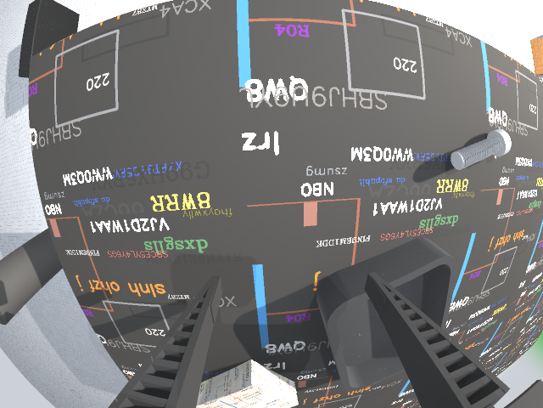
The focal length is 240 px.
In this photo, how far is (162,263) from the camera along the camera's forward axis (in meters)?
0.172

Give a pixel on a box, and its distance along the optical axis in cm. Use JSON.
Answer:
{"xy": [248, 388], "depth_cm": 18.2}

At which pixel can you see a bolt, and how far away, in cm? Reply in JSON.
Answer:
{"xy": [482, 150], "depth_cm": 14.3}

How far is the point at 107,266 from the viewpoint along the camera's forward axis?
0.170 metres

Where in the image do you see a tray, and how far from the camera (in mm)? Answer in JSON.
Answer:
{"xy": [364, 321], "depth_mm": 204}

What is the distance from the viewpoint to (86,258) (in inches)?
6.55

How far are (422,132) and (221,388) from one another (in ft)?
1.003

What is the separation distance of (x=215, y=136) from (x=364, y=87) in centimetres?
10.6

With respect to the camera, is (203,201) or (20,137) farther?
(20,137)

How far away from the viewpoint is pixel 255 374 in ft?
0.648

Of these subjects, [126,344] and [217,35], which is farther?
[126,344]

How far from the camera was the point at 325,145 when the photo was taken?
15.4cm

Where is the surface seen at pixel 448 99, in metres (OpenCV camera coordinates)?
(0.146, -0.086, 0.147)

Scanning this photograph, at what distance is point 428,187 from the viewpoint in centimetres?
16.9

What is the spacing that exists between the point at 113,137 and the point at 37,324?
261.9 centimetres

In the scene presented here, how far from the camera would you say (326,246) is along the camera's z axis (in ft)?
0.580

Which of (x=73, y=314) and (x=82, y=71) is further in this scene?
(x=73, y=314)

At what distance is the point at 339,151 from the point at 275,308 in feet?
0.451

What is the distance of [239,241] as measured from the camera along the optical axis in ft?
0.558

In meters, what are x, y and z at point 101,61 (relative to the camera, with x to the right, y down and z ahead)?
(-0.124, -0.103, 0.121)
